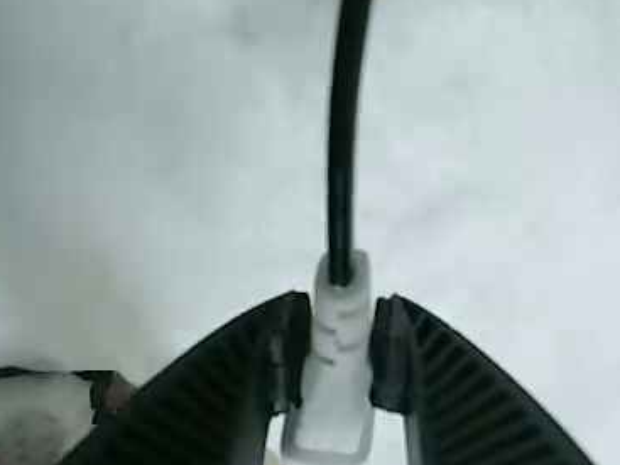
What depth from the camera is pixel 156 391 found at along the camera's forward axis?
0.107m

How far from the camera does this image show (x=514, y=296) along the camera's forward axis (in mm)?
195

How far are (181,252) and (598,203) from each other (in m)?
0.107

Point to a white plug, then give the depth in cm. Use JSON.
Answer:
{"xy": [328, 410], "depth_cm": 12.9}

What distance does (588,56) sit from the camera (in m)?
0.153

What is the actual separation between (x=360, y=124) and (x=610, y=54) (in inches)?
2.16

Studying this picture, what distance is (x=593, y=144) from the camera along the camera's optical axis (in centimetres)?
16.5

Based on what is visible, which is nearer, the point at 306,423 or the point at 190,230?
the point at 306,423

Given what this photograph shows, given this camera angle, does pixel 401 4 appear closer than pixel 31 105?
Yes

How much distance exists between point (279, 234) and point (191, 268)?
0.029 meters

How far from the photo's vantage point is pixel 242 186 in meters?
0.190

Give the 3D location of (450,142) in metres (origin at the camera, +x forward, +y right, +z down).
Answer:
(0.171, 0.032, -0.020)

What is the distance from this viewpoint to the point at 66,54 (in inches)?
6.99

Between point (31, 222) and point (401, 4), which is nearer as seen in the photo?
point (401, 4)

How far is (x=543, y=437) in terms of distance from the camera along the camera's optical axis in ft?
0.318

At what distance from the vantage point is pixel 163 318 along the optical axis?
0.225m

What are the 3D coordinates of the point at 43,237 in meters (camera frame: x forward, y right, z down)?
(0.214, -0.073, 0.001)

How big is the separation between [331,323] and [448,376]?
0.072ft
